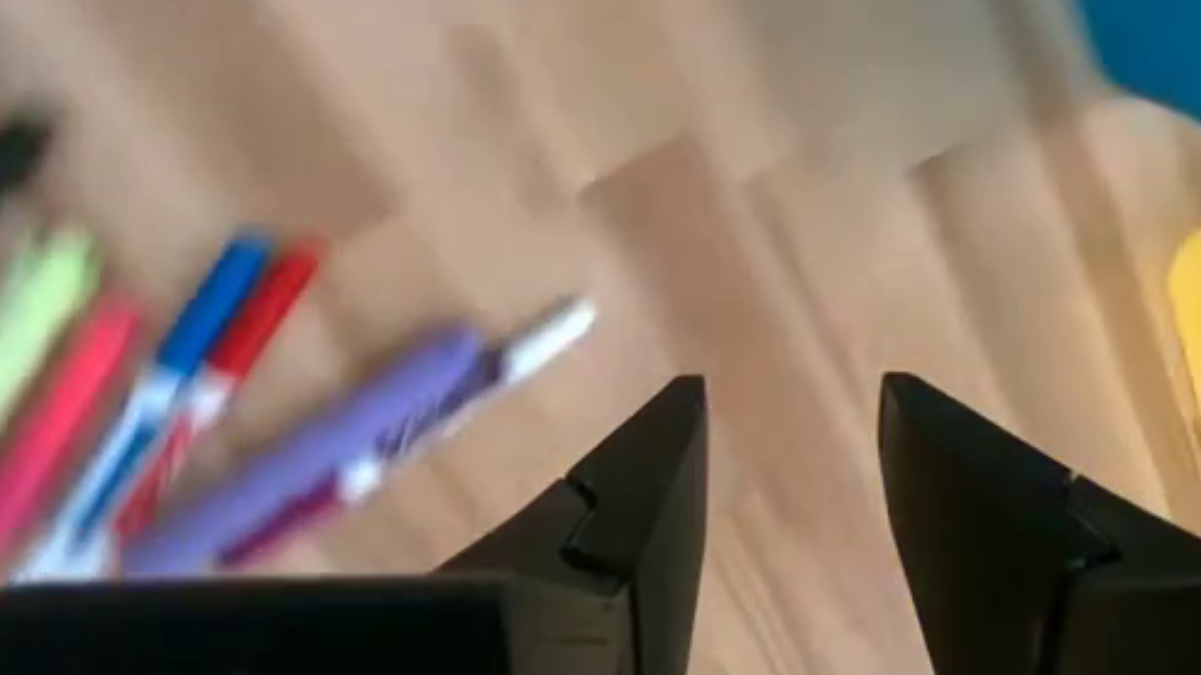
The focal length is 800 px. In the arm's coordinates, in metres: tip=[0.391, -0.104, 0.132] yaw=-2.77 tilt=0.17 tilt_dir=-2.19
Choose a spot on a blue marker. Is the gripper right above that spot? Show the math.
Blue marker: at (72, 546)
Where the gripper would land: (691, 208)
Gap right in the picture ≈ -0.188 m
Gap up in the picture ≈ -0.094 m
Picture right, in the arm's axes = (cos(yaw), sin(yaw)) = (cos(-2.77), sin(-2.77)) = (-0.932, -0.363)
Picture up, in the arm's axes = (-sin(yaw), cos(yaw)) = (0.363, -0.932)
Move = gap right × picture right + gap up × picture up = -0.188 × (-0.932, -0.363) + (-0.094) × (0.363, -0.932) = (0.141, 0.156) m
New position = tip + move = (0.391, -0.104) + (0.141, 0.156) = (0.532, 0.052) m
Length of the move = √(0.141² + 0.156²) = 0.210 m
Lined up (within 0.02 m)? 0.210 ≥ 0.02, so no
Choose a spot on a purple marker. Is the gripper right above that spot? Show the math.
Purple marker: at (316, 475)
Where the gripper would land: (691, 208)
Gap right in the picture ≈ -0.115 m
Gap up in the picture ≈ -0.075 m
Picture right, in the arm's axes = (cos(yaw), sin(yaw)) = (cos(-2.77), sin(-2.77)) = (-0.932, -0.363)
Picture up, in the arm's axes = (-sin(yaw), cos(yaw)) = (0.363, -0.932)
Move = gap right × picture right + gap up × picture up = -0.115 × (-0.932, -0.363) + (-0.075) × (0.363, -0.932) = (0.080, 0.112) m
New position = tip + move = (0.391, -0.104) + (0.080, 0.112) = (0.471, 0.008) m
Length of the move = √(0.080² + 0.112²) = 0.138 m
Lined up (within 0.02 m)? 0.138 ≥ 0.02, so no
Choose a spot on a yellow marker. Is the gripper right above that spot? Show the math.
Yellow marker: at (52, 277)
Where the gripper would land: (691, 208)
Gap right in the picture ≈ -0.171 m
Gap up in the picture ≈ -0.010 m
Picture right, in the arm's axes = (cos(yaw), sin(yaw)) = (cos(-2.77), sin(-2.77)) = (-0.932, -0.363)
Picture up, in the arm's axes = (-sin(yaw), cos(yaw)) = (0.363, -0.932)
Move = gap right × picture right + gap up × picture up = -0.171 × (-0.932, -0.363) + (-0.010) × (0.363, -0.932) = (0.156, 0.071) m
New position = tip + move = (0.391, -0.104) + (0.156, 0.071) = (0.547, -0.033) m
Length of the move = √(0.156² + 0.071²) = 0.171 m
Lined up (within 0.02 m)? 0.171 ≥ 0.02, so no
